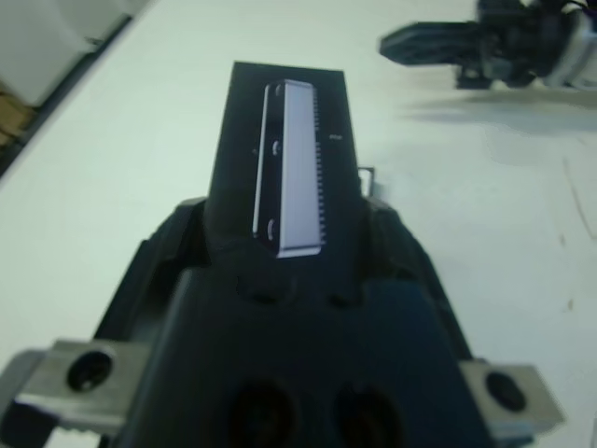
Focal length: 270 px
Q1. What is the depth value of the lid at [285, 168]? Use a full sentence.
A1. As far as I can tell, the lid at [285, 168] is 0.100 metres from the camera.

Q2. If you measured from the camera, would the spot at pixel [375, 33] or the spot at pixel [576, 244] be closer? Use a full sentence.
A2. Between the spot at pixel [375, 33] and the spot at pixel [576, 244], the lens is nearest to the spot at pixel [576, 244].

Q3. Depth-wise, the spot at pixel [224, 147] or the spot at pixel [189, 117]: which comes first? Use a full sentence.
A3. Comparing the spot at pixel [224, 147] and the spot at pixel [189, 117], the smaller distance from the camera belongs to the spot at pixel [224, 147].

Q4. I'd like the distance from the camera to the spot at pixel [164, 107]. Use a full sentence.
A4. The estimated depth of the spot at pixel [164, 107] from the camera is 0.435 metres.

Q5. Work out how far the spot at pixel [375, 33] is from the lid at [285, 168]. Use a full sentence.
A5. distance from the spot at pixel [375, 33] to the lid at [285, 168] is roughly 0.394 metres

